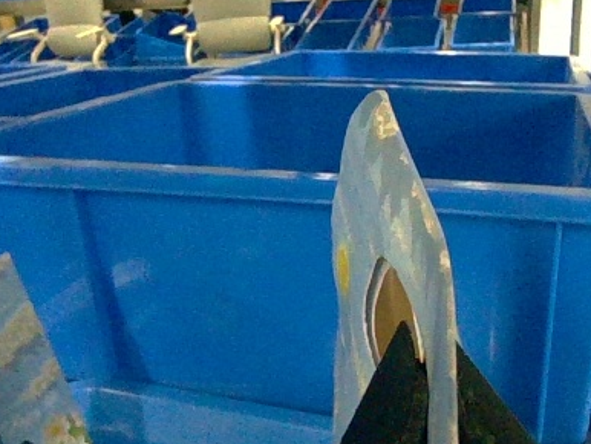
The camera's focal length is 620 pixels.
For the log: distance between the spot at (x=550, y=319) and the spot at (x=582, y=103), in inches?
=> 12.4
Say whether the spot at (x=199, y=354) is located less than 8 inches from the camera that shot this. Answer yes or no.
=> No.
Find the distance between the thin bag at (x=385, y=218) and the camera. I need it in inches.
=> 4.4
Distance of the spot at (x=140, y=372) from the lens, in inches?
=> 17.4
